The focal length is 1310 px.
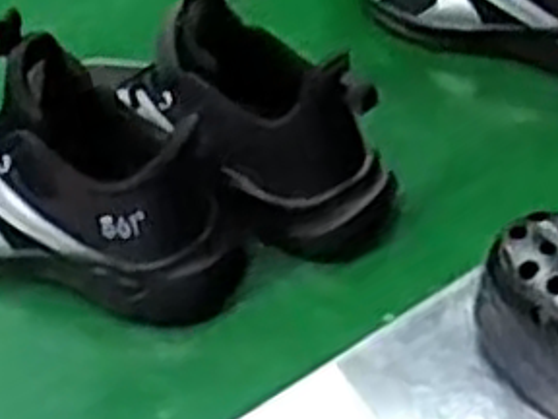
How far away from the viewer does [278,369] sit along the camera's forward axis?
1.997 feet

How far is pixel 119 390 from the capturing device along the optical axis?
0.617 meters

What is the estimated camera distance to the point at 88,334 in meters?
0.644

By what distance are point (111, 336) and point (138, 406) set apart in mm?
49

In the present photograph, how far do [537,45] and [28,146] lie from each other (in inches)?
11.84

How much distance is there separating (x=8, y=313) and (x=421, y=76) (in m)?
0.289

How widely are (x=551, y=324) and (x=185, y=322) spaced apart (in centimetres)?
20.0

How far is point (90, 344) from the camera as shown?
2.098 feet

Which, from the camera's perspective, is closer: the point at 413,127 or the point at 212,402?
the point at 212,402

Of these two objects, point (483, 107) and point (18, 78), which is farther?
point (483, 107)

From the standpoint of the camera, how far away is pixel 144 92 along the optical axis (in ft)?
2.146

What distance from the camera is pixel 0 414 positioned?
2.021ft

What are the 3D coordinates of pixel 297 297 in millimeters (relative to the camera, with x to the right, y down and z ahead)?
(9, 42, 634)

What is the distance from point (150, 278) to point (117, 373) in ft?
0.160

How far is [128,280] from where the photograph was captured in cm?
61.7

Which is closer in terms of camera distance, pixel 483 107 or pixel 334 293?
pixel 334 293

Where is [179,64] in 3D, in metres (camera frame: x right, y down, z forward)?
(-0.048, -0.070, 0.630)

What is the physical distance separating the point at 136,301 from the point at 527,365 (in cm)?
18.9

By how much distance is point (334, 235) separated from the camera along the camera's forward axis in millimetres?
654

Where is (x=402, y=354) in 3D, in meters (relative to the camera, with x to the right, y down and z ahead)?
(0.054, 0.063, 0.580)

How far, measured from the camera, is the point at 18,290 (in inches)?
26.07
